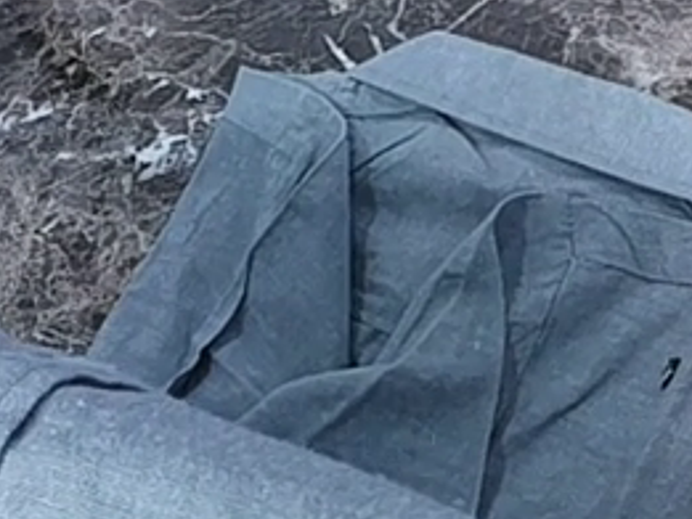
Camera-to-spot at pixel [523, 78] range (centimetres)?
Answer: 36.1 cm
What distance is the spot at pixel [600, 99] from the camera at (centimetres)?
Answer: 34.6 cm
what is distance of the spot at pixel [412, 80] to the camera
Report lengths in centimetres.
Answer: 37.3 cm
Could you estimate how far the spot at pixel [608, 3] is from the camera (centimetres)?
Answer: 37.8 cm
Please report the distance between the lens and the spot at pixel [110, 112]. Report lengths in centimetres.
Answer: 43.9 cm
